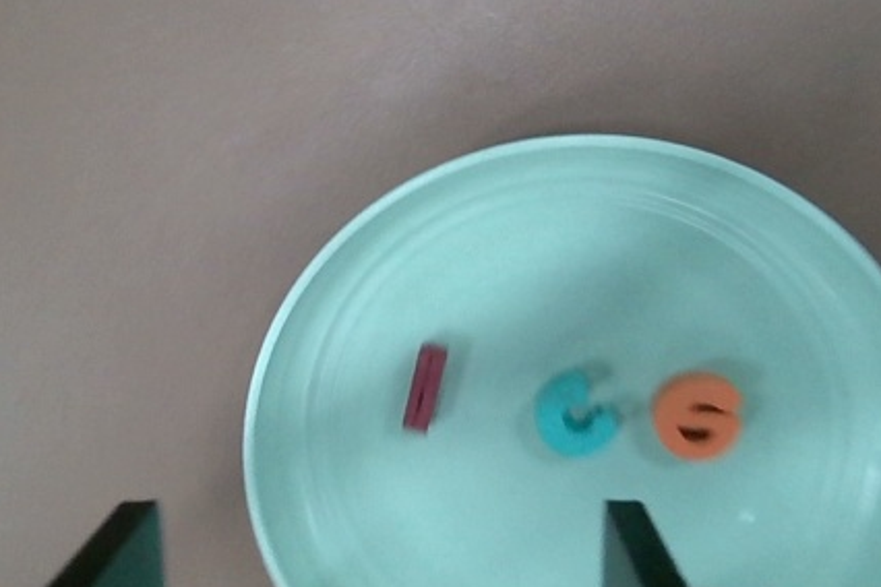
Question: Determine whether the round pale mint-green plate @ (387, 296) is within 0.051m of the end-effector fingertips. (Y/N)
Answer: N.

